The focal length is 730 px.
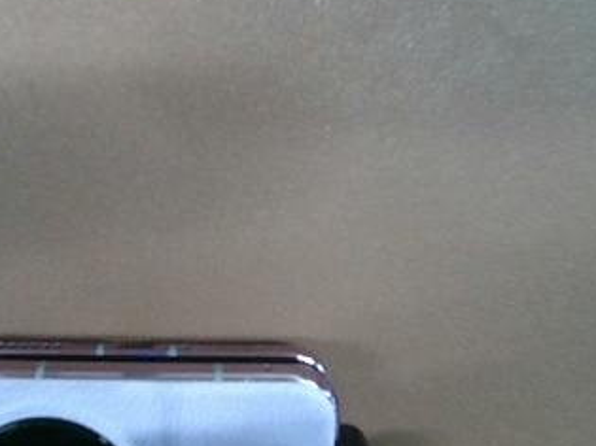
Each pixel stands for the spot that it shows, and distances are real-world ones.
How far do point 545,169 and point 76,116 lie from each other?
0.281 feet

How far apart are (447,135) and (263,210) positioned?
0.117ft

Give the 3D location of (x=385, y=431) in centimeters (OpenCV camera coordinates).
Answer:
(1.6, 4.1, 14.9)

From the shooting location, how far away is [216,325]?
139 mm

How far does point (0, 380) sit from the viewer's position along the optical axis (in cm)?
11.9

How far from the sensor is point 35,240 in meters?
0.131

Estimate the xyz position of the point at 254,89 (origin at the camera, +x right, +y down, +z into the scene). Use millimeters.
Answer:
(-8, -24, 130)

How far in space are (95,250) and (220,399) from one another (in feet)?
0.117

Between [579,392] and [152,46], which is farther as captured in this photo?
[579,392]

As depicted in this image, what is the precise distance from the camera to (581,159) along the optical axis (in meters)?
0.141

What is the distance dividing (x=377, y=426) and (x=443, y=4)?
80mm

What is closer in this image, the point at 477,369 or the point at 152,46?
the point at 152,46

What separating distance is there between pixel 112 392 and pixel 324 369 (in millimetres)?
41

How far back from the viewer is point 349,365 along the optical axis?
0.145 metres

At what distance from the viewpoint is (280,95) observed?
0.131 m

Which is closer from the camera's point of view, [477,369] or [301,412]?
[301,412]

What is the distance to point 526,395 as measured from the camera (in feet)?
0.497

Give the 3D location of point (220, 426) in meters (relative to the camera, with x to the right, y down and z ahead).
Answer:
(-0.013, 0.034, 0.125)

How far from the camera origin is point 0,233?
0.130 metres

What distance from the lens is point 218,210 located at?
134mm
